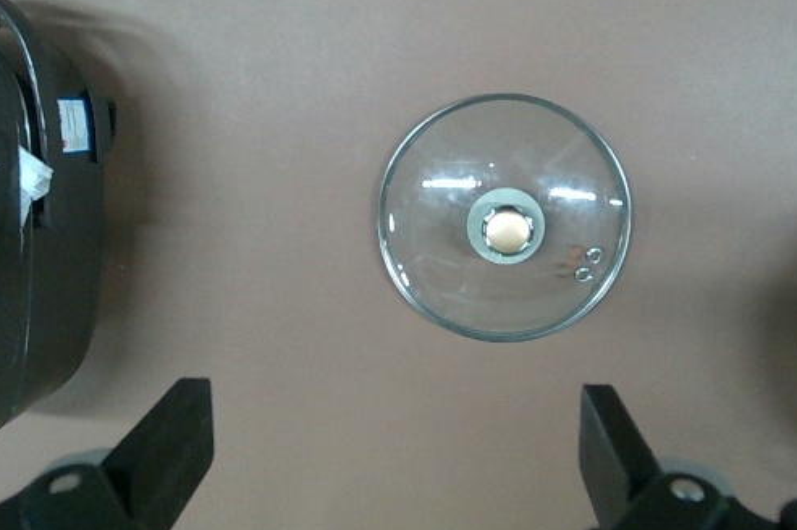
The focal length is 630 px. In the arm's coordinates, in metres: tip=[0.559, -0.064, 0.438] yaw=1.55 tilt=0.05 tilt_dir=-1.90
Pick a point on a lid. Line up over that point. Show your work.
Lid: at (505, 206)
Spot straight below the gripper: (448, 212)
Gap right in the image: about 0.052 m
Gap up in the image: about 0.011 m
Image right, in the arm's axes = (cos(yaw), sin(yaw)) = (cos(1.55), sin(1.55)) = (0.021, 1.000)
Image up, in the arm's axes = (-sin(yaw), cos(yaw)) = (-1.000, 0.021)
Move = gap right * image right + gap up * image up = 0.052 * (0.021, 1.000) + 0.011 * (-1.000, 0.021) = (-0.010, 0.052) m
New position = tip + move = (0.559, -0.064) + (-0.010, 0.052) = (0.549, -0.012) m
Distance to move = sqrt((-0.010)^2 + 0.052^2) = 0.053 m
Lined up before the move (within 0.02 m)? 0.053 >= 0.02, so no
